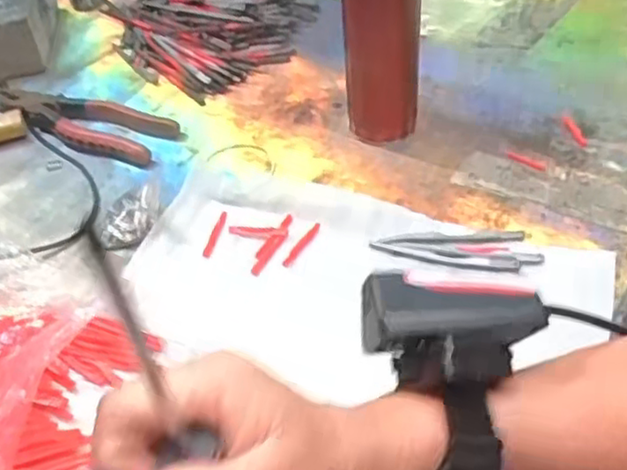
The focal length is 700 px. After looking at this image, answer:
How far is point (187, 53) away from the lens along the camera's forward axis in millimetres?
692

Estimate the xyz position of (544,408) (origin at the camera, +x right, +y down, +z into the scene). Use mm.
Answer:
(88, 66, 270)

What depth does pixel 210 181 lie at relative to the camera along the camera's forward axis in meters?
0.559

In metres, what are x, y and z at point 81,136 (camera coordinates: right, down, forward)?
(-0.203, -0.086, 0.608)

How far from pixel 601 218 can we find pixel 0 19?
58.5 cm

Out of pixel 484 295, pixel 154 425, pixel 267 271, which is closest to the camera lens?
pixel 154 425

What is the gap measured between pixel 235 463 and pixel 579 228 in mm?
355

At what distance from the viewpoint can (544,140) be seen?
568mm

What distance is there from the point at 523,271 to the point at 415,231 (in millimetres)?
79

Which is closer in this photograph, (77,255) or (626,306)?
(626,306)

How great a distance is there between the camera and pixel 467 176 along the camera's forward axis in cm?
54.4

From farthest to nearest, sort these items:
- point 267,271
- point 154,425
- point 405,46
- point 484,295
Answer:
point 405,46, point 267,271, point 484,295, point 154,425

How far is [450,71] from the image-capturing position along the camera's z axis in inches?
25.70

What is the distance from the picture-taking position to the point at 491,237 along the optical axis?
1.615 feet

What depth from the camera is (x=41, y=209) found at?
56.7 cm

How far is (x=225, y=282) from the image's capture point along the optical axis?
492 mm

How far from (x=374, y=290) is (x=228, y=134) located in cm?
35.5

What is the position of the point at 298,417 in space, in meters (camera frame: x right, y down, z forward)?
(-0.005, 0.061, 0.236)

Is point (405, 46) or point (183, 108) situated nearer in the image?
point (405, 46)

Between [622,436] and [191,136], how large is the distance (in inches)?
17.31

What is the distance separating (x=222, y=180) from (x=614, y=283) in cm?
29.8

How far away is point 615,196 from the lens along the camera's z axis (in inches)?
20.22

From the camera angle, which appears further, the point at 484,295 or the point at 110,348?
the point at 110,348
